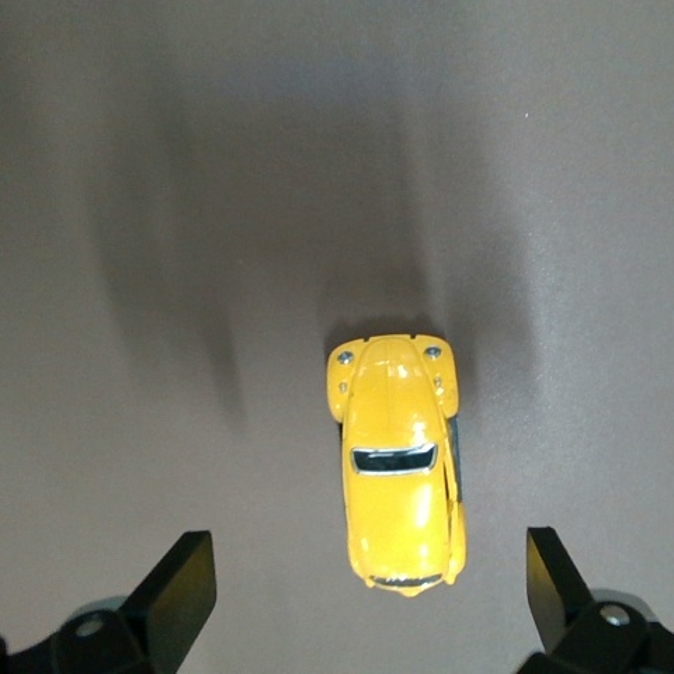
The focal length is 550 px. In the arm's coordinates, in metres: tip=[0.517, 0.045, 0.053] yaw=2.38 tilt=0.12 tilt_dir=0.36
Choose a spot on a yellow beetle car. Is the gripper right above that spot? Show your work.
Yellow beetle car: at (396, 461)
Spot straight below the gripper: (376, 515)
Offset right in the image ≈ 0.007 m
Offset up in the image ≈ 0.019 m
Image right, in the arm's axes = (cos(yaw), sin(yaw)) = (cos(2.38), sin(2.38)) = (-0.724, 0.690)
Image up, in the arm's axes = (-sin(yaw), cos(yaw)) = (-0.690, -0.724)
Move = offset right × image right + offset up × image up = 0.007 × (-0.724, 0.690) + 0.019 × (-0.690, -0.724) = (-0.018, -0.009) m
New position = tip + move = (0.517, 0.045) + (-0.018, -0.009) = (0.499, 0.036) m
Length of the move = √((-0.018)² + (-0.009)²) = 0.02012 m
Lined up (within 0.02 m)? 0.02012 ≥ 0.02, so no
